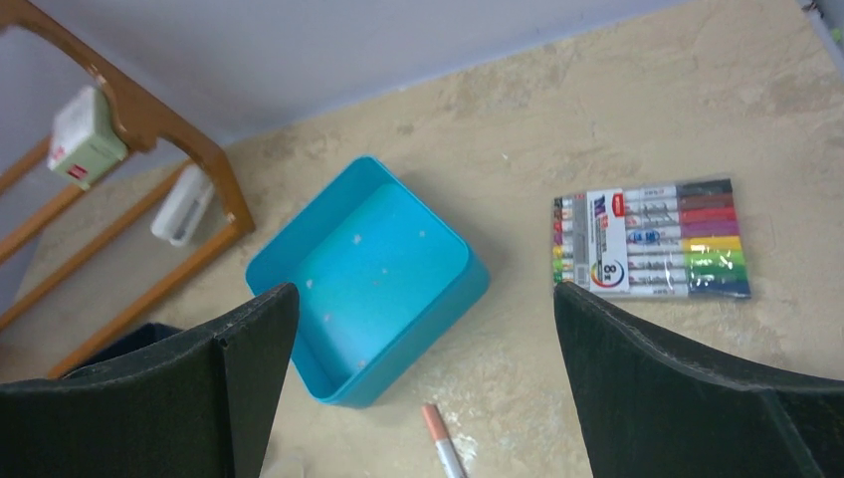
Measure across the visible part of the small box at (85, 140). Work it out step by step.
True span ≈ 7.2 cm
Endpoints: (55, 171), (110, 116)
Span in pixels = √((110 − 55)² + (171 − 116)²) = 78 px
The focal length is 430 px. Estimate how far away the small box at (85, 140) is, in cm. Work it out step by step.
Depth = focal length × true span / span in pixels = 430 × 7.2 / 78 = 39.7 cm
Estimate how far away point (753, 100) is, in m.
0.377
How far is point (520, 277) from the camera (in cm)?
39.2
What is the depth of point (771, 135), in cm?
35.9
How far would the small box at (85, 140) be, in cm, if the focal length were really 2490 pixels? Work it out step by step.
Depth = focal length × true span / span in pixels = 2490 × 7.2 / 78 = 229.8 cm
